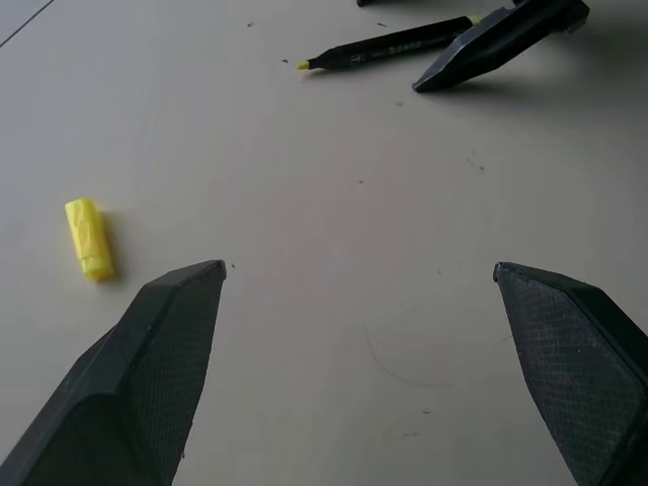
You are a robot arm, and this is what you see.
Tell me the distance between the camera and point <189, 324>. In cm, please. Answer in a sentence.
As far as I can tell, point <189, 324> is 7.8 cm from the camera.
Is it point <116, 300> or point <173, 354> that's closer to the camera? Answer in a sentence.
Looking at point <116, 300> and point <173, 354>, the camera sits closer to point <173, 354>.
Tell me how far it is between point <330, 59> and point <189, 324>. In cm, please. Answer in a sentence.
From point <330, 59> to point <189, 324> it is 17.5 cm.
